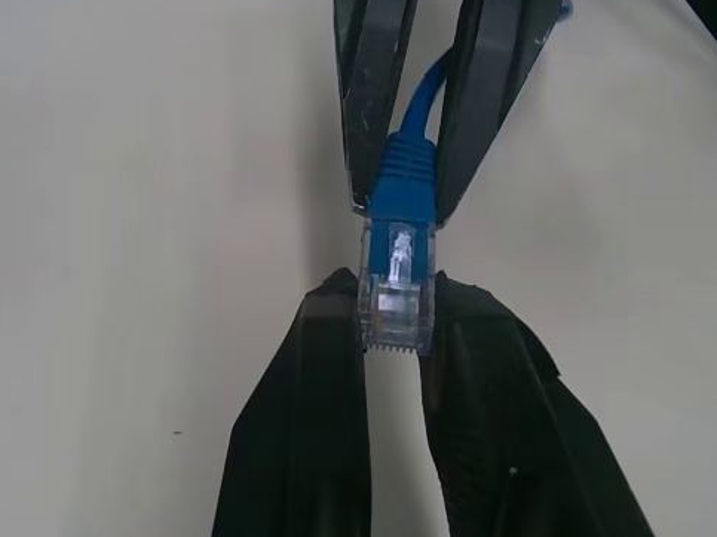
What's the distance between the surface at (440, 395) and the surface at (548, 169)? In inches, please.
approximately 5.4 inches
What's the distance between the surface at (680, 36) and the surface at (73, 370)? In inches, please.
approximately 10.1 inches
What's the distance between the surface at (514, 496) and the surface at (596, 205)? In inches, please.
approximately 5.7 inches
